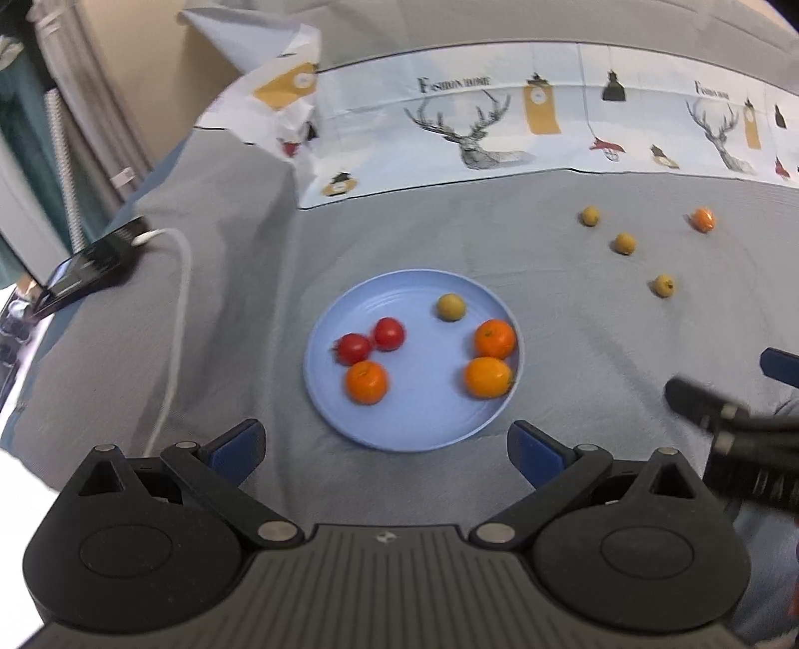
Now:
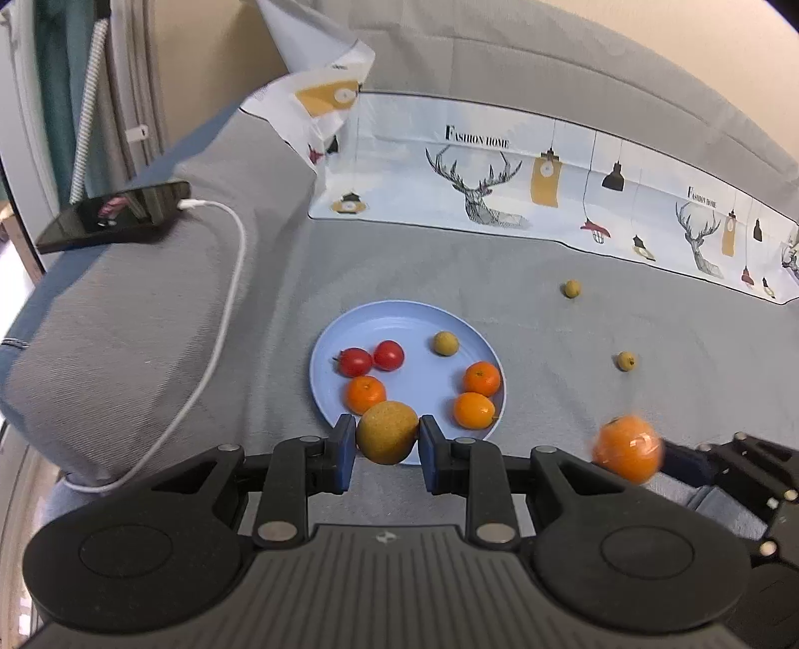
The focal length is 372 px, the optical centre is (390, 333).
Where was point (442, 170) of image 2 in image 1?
[428, 125]
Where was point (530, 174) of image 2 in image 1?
[522, 106]
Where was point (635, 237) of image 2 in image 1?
[653, 147]
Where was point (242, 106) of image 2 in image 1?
[198, 123]
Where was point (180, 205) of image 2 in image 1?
[134, 242]
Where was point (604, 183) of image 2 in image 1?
[605, 97]
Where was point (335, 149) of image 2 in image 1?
[314, 134]
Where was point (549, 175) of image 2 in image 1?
[542, 102]
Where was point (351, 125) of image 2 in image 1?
[321, 106]
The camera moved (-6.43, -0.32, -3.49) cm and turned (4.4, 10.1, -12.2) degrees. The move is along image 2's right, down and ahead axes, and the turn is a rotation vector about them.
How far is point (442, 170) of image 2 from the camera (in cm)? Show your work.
Match in image 1: (428, 125)
Lens distortion: too large to triangulate
Estimated depth ≈ 66.6 cm
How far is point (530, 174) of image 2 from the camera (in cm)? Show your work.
Match in image 1: (522, 106)
Lens distortion: too large to triangulate
Estimated depth ≈ 66.1 cm
